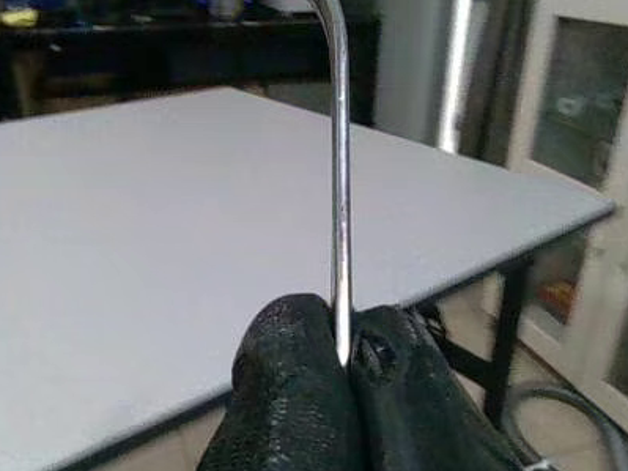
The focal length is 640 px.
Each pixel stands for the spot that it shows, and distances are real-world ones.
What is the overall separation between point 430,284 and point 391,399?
390 mm

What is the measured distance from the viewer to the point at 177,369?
0.36 metres

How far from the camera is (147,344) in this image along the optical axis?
38.0 centimetres

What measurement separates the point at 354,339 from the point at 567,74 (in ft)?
4.18

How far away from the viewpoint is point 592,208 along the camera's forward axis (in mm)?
587

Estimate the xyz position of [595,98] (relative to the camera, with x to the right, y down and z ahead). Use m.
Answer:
(0.508, -0.245, 1.192)

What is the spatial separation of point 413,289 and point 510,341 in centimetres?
30.1

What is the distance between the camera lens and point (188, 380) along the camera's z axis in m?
0.35

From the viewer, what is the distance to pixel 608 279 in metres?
1.15

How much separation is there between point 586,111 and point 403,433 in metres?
1.27

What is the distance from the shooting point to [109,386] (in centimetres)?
34.3

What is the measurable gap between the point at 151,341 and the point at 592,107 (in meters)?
1.06

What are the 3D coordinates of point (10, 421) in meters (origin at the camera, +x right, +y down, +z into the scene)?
(-0.157, 0.096, 0.317)

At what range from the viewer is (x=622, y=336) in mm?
1146

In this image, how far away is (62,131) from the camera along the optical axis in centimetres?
83.2

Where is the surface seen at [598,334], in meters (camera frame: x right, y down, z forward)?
(0.523, 0.184, 1.187)

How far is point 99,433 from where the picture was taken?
12.12 inches
